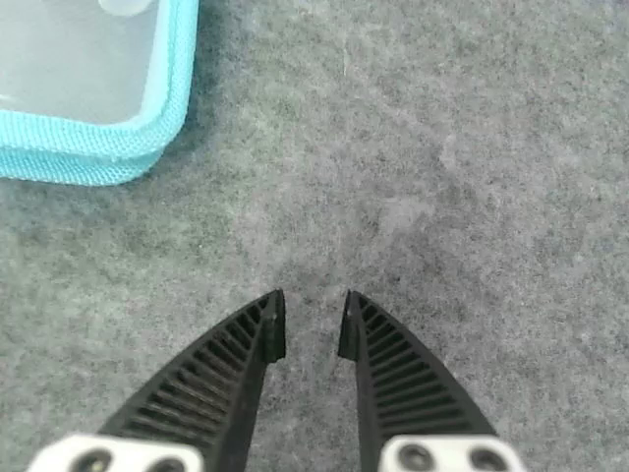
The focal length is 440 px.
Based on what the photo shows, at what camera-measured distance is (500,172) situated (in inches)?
7.69

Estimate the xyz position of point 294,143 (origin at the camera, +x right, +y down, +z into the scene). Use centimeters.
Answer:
(-1.2, -3.7, 17.4)

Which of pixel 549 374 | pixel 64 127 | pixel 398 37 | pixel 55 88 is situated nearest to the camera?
pixel 64 127

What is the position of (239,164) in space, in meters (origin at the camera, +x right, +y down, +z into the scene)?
(-0.032, -0.027, 0.165)

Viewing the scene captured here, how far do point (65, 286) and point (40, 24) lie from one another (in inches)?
3.82

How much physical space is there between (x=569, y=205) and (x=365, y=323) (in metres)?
0.13

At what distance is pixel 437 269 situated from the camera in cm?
17.5

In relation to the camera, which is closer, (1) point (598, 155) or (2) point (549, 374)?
(2) point (549, 374)

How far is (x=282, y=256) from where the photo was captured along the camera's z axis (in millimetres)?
160

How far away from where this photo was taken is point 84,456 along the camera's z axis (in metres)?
0.07

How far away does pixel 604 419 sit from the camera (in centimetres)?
17.8

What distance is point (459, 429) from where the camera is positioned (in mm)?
83

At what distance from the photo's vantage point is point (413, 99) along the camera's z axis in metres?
0.19

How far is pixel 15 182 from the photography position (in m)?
0.14

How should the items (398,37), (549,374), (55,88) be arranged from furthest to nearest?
(398,37), (549,374), (55,88)

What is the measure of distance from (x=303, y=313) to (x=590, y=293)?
0.415ft

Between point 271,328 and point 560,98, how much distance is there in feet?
0.61

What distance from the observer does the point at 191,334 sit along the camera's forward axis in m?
0.15

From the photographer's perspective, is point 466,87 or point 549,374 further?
point 466,87

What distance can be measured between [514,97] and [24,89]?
0.660 ft

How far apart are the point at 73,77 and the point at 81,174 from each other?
0.04 metres

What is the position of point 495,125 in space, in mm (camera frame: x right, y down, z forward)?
(78, -50, 202)

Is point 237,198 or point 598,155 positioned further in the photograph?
point 598,155
